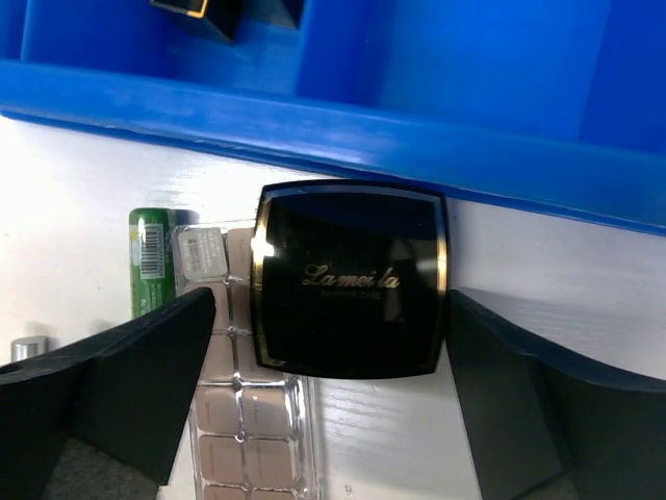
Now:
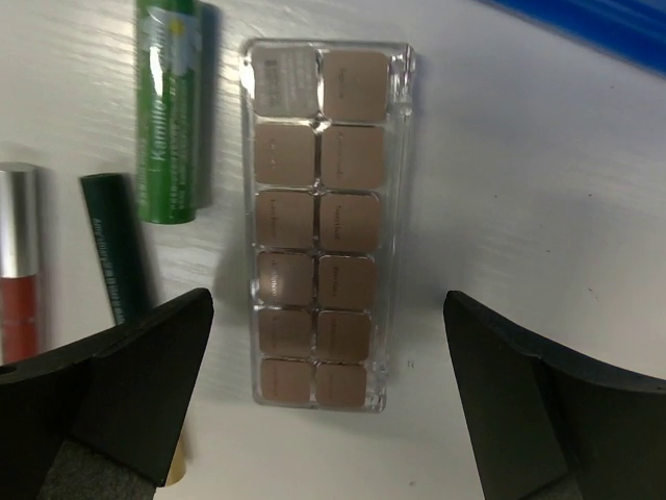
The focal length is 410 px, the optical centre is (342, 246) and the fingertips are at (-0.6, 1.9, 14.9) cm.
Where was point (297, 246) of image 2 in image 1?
[222, 378]
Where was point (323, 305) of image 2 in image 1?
[248, 432]
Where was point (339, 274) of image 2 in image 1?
[258, 403]
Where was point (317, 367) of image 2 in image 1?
[251, 492]
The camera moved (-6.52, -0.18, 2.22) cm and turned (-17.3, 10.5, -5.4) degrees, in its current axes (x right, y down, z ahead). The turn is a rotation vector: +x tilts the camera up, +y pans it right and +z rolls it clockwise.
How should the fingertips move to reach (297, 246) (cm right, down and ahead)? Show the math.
Match in image 1: (222, 378)
Lens distortion: small
Without the rotation = (222, 378) rotated by (17.3, -10.5, 5.4) degrees = (136, 239)
Parallax in x = 136 - 297 = -161 px
Pixels from centre = 136 - 342 = -206 px
Depth = (focal length * move right - pixels from centre * move ahead) / parallax = (410 * (-6.52) - (-206) * 2.22) / (-161) = (-2673.2 - (-457.32)) / (-161) = -2215.88 / (-161) = 13.8 cm
Right of the camera = (x - centre x) * depth / focal length = (297 - 342) * 13.8 / 410 = -1.5 cm
Down from the camera = (y - centre y) * depth / focal length = (246 - 246) * 13.8 / 410 = 0.0 cm
Offset = (right, down, depth) - fingertips = (-1.5, 0.0, 13.8) - (-0.6, 1.9, 14.9) = (-0.9, -1.9, -1.1) cm
Between the fingers? no
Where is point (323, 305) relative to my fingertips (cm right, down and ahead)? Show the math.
Match in image 1: (248, 432)
Lens distortion: small
Without the rotation = (248, 432) rotated by (17.3, -10.5, 5.4) degrees = (164, 291)
Parallax in x = 164 - 323 = -159 px
Pixels from centre = 164 - 342 = -178 px
Depth = (focal length * move right - pixels from centre * move ahead) / parallax = (410 * (-6.52) - (-178) * 2.22) / (-159) = (-2673.2 - (-395.16)) / (-159) = -2278.04 / (-159) = 14.3 cm
Right of the camera = (x - centre x) * depth / focal length = (323 - 342) * 14.3 / 410 = -0.7 cm
Down from the camera = (y - centre y) * depth / focal length = (305 - 246) * 14.3 / 410 = 2.1 cm
Offset = (right, down, depth) - fingertips = (-0.7, 2.1, 14.3) - (-0.6, 1.9, 14.9) = (-0.1, 0.2, -0.6) cm
Between the fingers? yes
